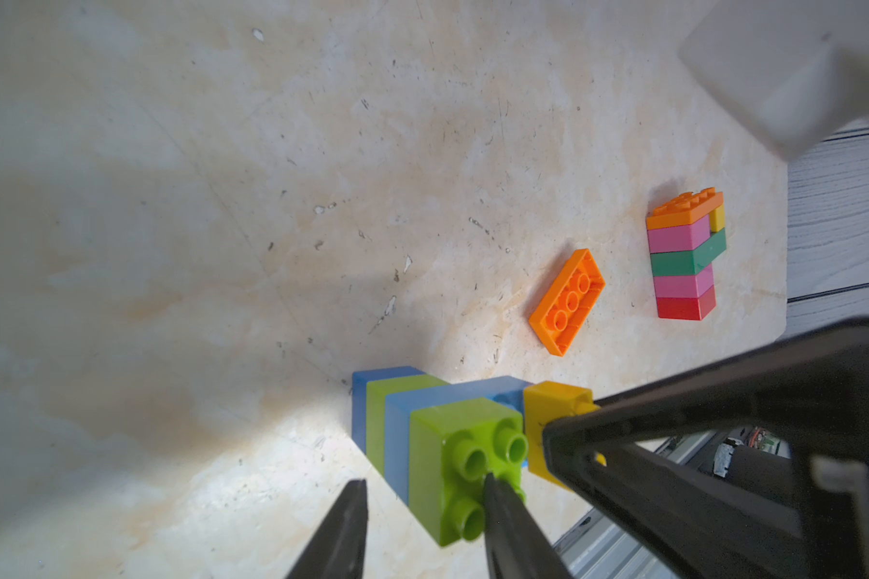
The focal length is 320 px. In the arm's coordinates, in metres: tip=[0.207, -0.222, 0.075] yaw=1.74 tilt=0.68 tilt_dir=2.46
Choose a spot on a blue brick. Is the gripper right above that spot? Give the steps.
Blue brick: at (365, 377)
Going straight down, the gripper lands at: (417, 491)
Gap right in the picture ≈ 0.006 m (as if seen from straight overhead; perspective puts the point's pixel left of the landing spot)
Gap up in the picture ≈ 0.020 m
Picture right, in the arm's axes = (cos(yaw), sin(yaw)) = (cos(1.74), sin(1.74)) = (-0.168, 0.986)
Picture up, in the arm's axes = (-sin(yaw), cos(yaw)) = (-0.986, -0.168)
Move = gap right × picture right + gap up × picture up = 0.006 × (-0.168, 0.986) + 0.020 × (-0.986, -0.168) = (-0.021, 0.003) m
Target = tip + move = (0.207, -0.222) + (-0.021, 0.003) = (0.186, -0.219) m
Length of the move = √((-0.021)² + 0.003²) = 0.021 m
Lined up (within 0.02 m)? 0.021 ≥ 0.02, so no
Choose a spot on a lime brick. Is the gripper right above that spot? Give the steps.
Lime brick: at (468, 441)
Going straight down, the gripper lands at: (417, 491)
Gap right in the picture ≈ 0.006 m
Gap up in the picture ≈ 0.019 m
Picture right, in the arm's axes = (cos(yaw), sin(yaw)) = (cos(1.74), sin(1.74)) = (-0.168, 0.986)
Picture up, in the arm's axes = (-sin(yaw), cos(yaw)) = (-0.986, -0.168)
Move = gap right × picture right + gap up × picture up = 0.006 × (-0.168, 0.986) + 0.019 × (-0.986, -0.168) = (-0.020, 0.003) m
Target = tip + move = (0.207, -0.222) + (-0.020, 0.003) = (0.187, -0.219) m
Length of the move = √((-0.020)² + 0.003²) = 0.02022 m
Lined up (within 0.02 m)? 0.02022 ≥ 0.02, so no
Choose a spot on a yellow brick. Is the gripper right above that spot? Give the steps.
Yellow brick: at (555, 401)
Going straight down, the gripper lands at: (417, 491)
Gap right in the picture ≈ 0.048 m
Gap up in the picture ≈ 0.020 m
Picture right, in the arm's axes = (cos(yaw), sin(yaw)) = (cos(1.74), sin(1.74)) = (-0.168, 0.986)
Picture up, in the arm's axes = (-sin(yaw), cos(yaw)) = (-0.986, -0.168)
Move = gap right × picture right + gap up × picture up = 0.048 × (-0.168, 0.986) + 0.020 × (-0.986, -0.168) = (-0.028, 0.044) m
Target = tip + move = (0.207, -0.222) + (-0.028, 0.044) = (0.179, -0.178) m
Length of the move = √((-0.028)² + 0.044²) = 0.052 m
Lined up (within 0.02 m)? 0.052 ≥ 0.02, so no
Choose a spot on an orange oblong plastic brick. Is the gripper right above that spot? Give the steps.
Orange oblong plastic brick: at (558, 318)
Going straight down, the gripper lands at: (417, 491)
Gap right in the picture ≈ 0.139 m
Gap up in the picture ≈ 0.038 m
Picture right, in the arm's axes = (cos(yaw), sin(yaw)) = (cos(1.74), sin(1.74)) = (-0.168, 0.986)
Picture up, in the arm's axes = (-sin(yaw), cos(yaw)) = (-0.986, -0.168)
Move = gap right × picture right + gap up × picture up = 0.139 × (-0.168, 0.986) + 0.038 × (-0.986, -0.168) = (-0.061, 0.131) m
Target = tip + move = (0.207, -0.222) + (-0.061, 0.131) = (0.146, -0.091) m
Length of the move = √((-0.061)² + 0.131²) = 0.145 m
Lined up (within 0.02 m)? 0.145 ≥ 0.02, so no
